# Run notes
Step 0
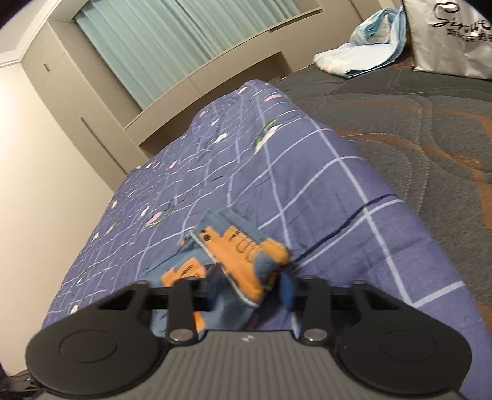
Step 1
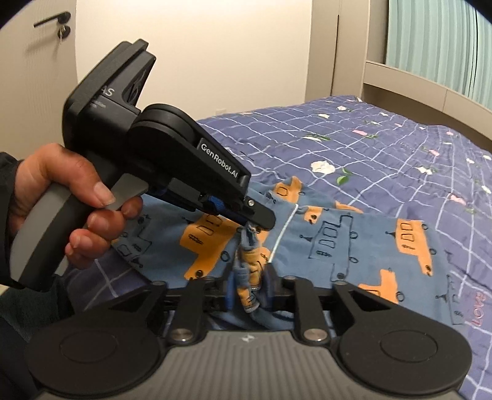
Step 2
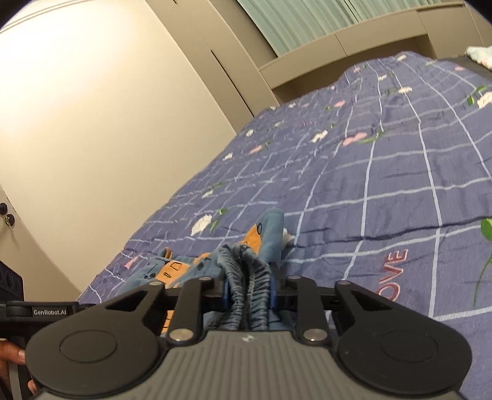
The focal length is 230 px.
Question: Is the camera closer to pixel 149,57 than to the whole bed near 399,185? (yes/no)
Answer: No.

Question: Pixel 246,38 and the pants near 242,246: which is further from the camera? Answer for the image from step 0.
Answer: Pixel 246,38.

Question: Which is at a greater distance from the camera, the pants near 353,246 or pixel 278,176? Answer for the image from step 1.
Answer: Pixel 278,176.

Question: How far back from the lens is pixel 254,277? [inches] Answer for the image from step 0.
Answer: 5.1 inches.

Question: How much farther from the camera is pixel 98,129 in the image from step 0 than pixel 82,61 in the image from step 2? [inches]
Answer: 20.7 inches.

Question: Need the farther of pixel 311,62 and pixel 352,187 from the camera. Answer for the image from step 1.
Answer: Pixel 311,62.

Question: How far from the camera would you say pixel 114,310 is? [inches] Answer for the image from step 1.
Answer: 2.5 inches.

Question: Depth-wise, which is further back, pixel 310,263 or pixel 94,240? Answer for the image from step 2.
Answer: Pixel 94,240.

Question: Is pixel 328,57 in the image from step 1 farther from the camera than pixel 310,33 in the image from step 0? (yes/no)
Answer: Yes.

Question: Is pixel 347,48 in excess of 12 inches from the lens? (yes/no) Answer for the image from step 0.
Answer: Yes.

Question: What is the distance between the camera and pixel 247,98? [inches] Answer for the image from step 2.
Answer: 71.0 inches.

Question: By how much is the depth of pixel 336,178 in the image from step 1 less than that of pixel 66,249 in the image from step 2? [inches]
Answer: 25.9 inches.

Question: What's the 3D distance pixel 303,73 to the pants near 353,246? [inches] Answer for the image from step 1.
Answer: 81.0 inches.

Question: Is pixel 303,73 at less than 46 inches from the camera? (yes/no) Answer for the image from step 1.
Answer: No.

